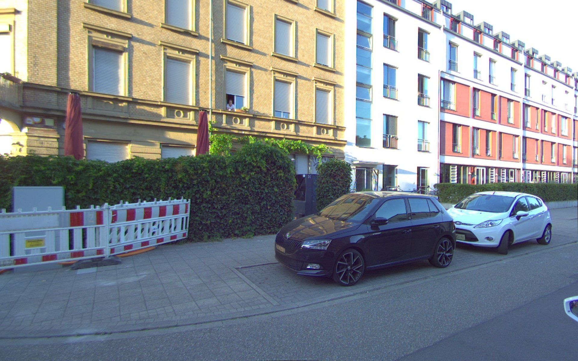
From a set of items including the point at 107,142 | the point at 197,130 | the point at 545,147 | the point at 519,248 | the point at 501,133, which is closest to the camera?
the point at 519,248

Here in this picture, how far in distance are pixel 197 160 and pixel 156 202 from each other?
1541mm

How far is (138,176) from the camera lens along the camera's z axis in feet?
23.7

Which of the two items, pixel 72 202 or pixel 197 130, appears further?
pixel 197 130

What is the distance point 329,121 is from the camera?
1916cm

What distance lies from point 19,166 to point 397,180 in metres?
21.2

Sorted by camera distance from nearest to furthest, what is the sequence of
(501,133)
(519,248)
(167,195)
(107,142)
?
(167,195) < (519,248) < (107,142) < (501,133)

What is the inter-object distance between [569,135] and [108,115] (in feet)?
176

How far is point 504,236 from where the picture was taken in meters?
7.25

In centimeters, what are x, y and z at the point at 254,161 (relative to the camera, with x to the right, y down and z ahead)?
(-107, -60, 859)

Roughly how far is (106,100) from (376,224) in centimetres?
1283

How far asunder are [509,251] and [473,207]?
4.19ft

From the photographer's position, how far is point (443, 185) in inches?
693

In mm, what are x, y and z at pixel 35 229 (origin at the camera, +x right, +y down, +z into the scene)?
(-4504, 784, 5210)

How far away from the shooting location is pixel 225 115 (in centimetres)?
1554

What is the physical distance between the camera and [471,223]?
742cm

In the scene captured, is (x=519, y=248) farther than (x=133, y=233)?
Yes

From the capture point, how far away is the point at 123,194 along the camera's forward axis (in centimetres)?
704

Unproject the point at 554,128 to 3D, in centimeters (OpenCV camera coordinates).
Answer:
(3346, -659, 3766)

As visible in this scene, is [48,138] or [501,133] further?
[501,133]

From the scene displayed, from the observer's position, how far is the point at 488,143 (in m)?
29.4

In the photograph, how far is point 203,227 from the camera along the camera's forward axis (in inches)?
314

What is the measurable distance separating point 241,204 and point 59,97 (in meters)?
9.46
